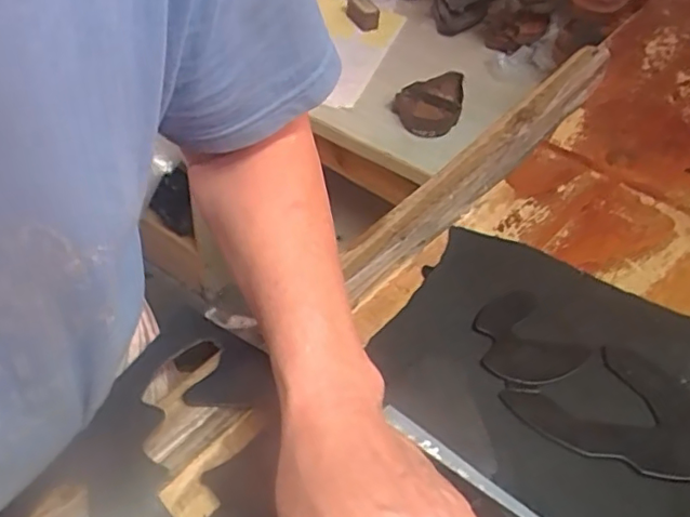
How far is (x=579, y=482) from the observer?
0.378m

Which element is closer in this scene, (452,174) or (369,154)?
(452,174)

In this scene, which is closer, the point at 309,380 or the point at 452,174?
the point at 309,380

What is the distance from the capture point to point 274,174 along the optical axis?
39.5 centimetres

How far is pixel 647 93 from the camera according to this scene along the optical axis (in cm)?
72.7

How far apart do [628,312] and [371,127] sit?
1.859 feet

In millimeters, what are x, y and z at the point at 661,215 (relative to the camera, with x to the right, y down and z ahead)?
(286, -39, 571)

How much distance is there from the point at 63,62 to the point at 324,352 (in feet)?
0.612

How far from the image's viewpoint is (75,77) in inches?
9.19

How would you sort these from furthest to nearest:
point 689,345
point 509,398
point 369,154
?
point 369,154 > point 689,345 > point 509,398

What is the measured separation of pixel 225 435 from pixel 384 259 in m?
0.174

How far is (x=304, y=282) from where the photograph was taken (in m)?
0.360

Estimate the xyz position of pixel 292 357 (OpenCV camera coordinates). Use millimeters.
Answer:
(-28, 52, 332)

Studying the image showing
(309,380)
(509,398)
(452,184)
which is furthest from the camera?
(452,184)

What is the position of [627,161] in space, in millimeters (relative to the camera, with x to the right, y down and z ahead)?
(279, -95, 622)

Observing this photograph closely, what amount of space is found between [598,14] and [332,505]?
1013 millimetres

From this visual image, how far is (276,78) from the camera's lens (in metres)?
0.358

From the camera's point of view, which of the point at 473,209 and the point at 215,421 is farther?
the point at 473,209

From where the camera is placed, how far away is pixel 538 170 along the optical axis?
61.6cm

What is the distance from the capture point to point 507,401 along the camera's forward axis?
41.4cm

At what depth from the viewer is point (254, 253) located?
374 mm

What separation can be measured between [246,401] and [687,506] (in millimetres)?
273

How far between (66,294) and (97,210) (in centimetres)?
3.7
